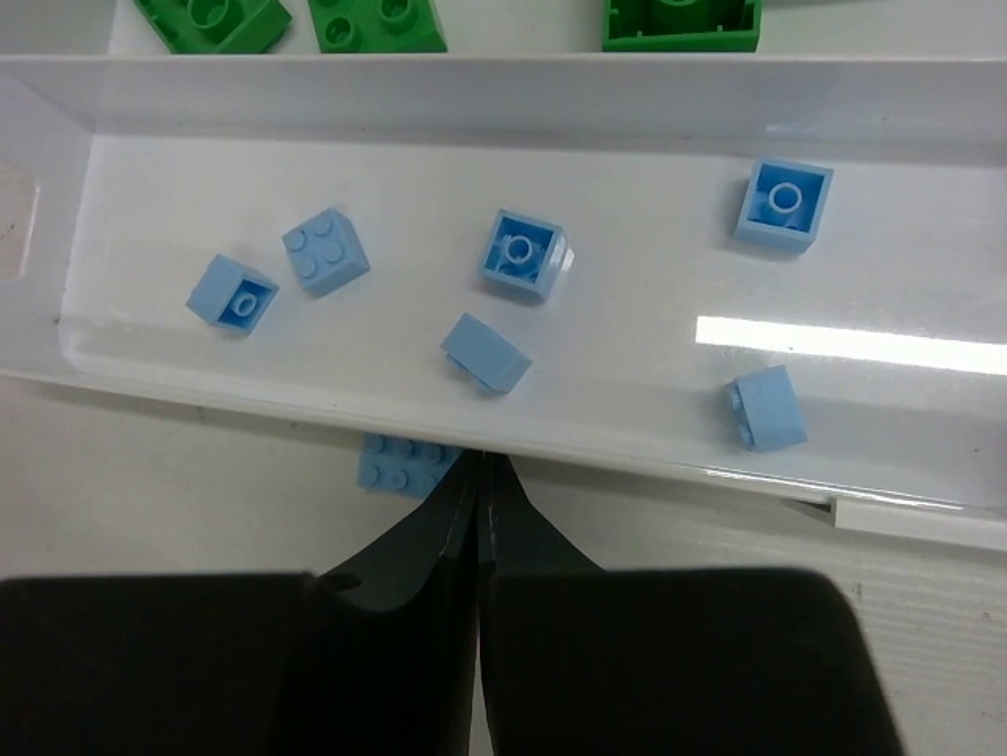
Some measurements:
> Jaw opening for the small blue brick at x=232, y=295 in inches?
0.7
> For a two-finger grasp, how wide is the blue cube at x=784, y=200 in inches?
0.6
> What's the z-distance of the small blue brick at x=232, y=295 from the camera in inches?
6.2
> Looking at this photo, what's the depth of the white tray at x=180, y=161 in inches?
7.0
